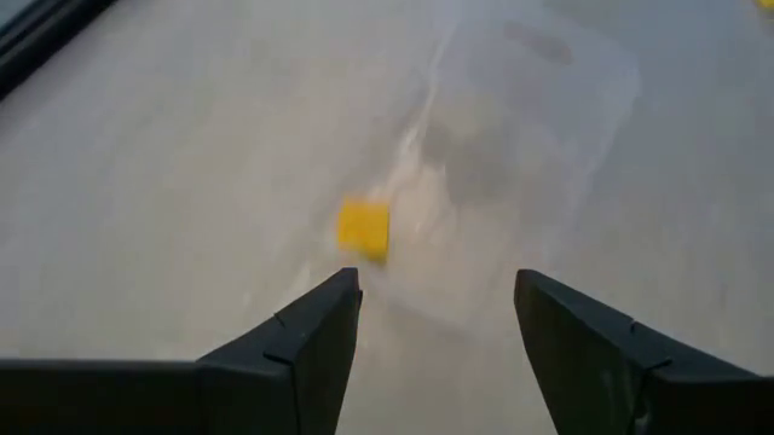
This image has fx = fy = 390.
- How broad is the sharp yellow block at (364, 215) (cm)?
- about 3.0 centimeters
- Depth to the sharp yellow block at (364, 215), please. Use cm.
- about 23.3 centimeters
